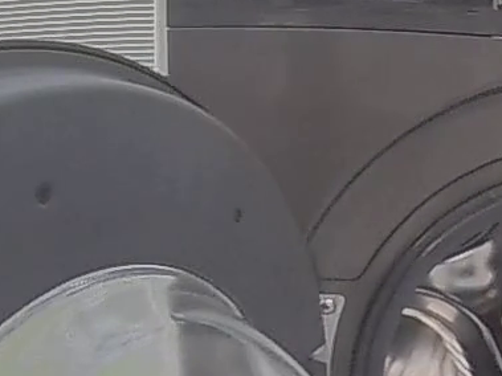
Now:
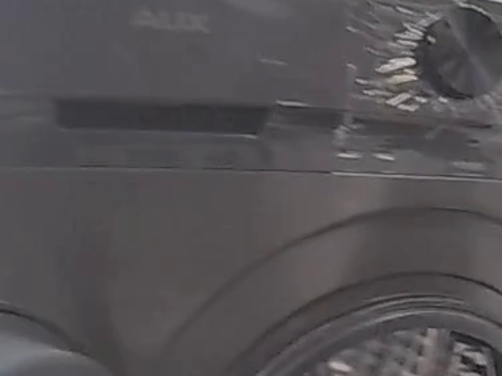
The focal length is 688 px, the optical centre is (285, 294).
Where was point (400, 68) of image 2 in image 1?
out of view
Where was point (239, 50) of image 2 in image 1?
out of view
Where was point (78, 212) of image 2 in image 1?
[263, 66]
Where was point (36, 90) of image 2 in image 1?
out of view
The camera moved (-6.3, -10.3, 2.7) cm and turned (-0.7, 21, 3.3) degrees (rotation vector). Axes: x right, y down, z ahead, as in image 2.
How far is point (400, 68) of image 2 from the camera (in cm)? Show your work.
Same point in image 1: out of view, so can't triangulate
Depth by eye ≈ 40.6 cm
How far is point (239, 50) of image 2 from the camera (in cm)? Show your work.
Same point in image 1: out of view, so can't triangulate
Depth by eye ≈ 36.8 cm
